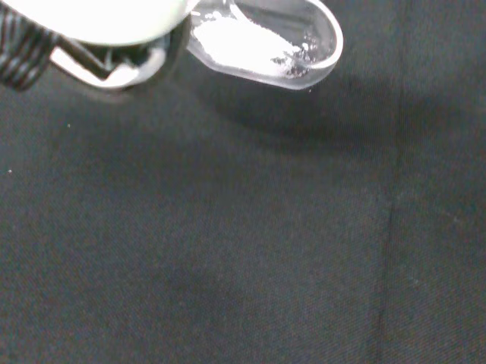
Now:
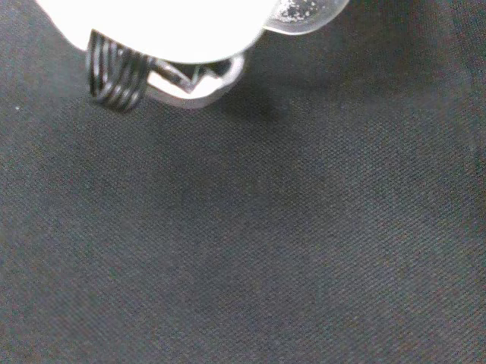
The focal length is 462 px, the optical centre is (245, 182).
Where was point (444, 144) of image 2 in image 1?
[371, 198]
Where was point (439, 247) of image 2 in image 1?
[351, 271]
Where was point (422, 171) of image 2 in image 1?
[351, 215]
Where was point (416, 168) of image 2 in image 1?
[347, 213]
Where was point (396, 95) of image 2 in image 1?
[344, 157]
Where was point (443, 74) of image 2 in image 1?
[382, 146]
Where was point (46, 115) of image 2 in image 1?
[88, 133]
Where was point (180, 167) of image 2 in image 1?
[179, 186]
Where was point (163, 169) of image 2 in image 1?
[166, 185]
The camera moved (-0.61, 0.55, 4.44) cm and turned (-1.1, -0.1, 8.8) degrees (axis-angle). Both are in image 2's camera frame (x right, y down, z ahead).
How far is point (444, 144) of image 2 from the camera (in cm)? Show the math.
In image 1: (371, 198)
Lens distortion: small
Corrected for the turn = (371, 198) rotated by (1.1, 0.1, -8.8) degrees = (372, 170)
Disparity in x = 372 - 444 = -72 px
Pixels from centre = 372 - 245 = 127 px
Depth = (focal length * move right - pixels from centre * move ahead) / disparity = (462 * (-0.61) - 127 * 4.44) / (-72) = (-281.82 - 563.88) / (-72) = -845.7 / (-72) = 11.7 cm
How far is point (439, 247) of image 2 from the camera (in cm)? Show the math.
In image 1: (351, 271)
Lens distortion: small
Corrected for the turn = (351, 271) rotated by (1.1, 0.1, -8.8) degrees = (363, 245)
Disparity in x = 363 - 439 = -76 px
Pixels from centre = 363 - 245 = 118 px
Depth = (focal length * move right - pixels from centre * move ahead) / disparity = (462 * (-0.61) - 118 * 4.44) / (-76) = (-281.82 - 523.92) / (-76) = -805.74 / (-76) = 10.6 cm
